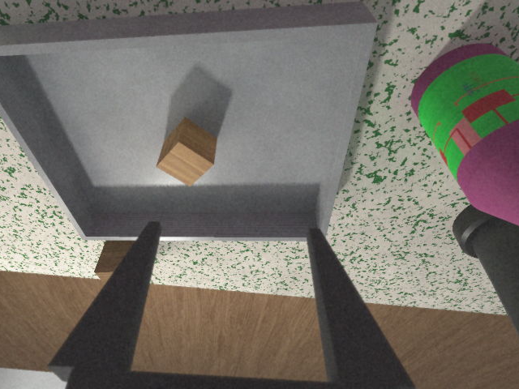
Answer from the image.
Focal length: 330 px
Straight-line range from the fingertips to the tray located at (x=147, y=93): 140 millimetres.
Along where the gripper points, the separation between its tips and the bottle located at (x=500, y=138) is 43 millimetres.
The side-to-side move that centers the gripper on the bottle located at (x=500, y=138) is 120 millimetres to the right.
